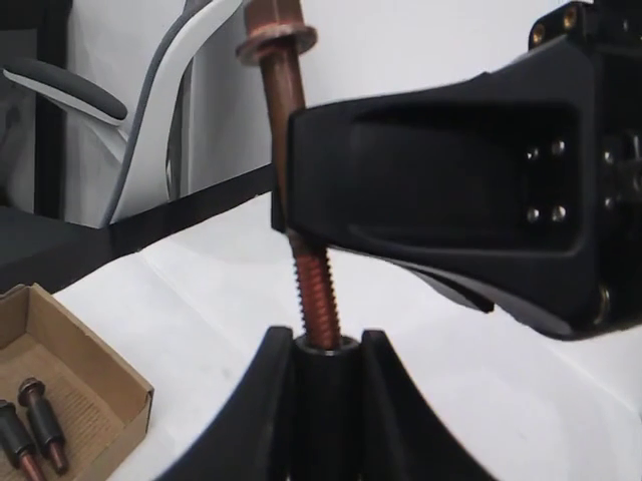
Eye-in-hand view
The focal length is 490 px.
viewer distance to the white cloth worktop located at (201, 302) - 43.2 centimetres
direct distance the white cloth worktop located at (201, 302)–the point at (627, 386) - 41.5 centimetres
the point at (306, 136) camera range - 9.3 centimetres
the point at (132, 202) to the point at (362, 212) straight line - 45.8 centimetres
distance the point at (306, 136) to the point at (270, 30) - 2.2 centimetres
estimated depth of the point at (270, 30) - 9.5 centimetres
